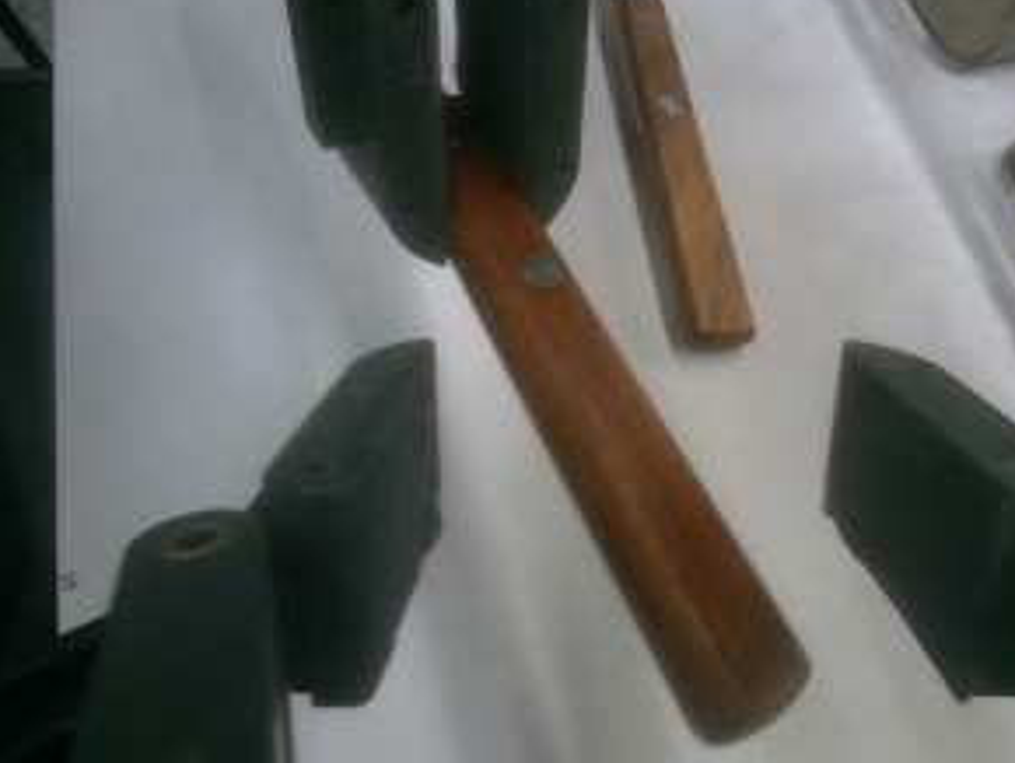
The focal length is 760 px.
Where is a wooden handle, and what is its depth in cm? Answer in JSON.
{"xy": [722, 645], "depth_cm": 8.3}
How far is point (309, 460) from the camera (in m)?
0.071
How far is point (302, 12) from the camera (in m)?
0.092
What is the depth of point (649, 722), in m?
0.144
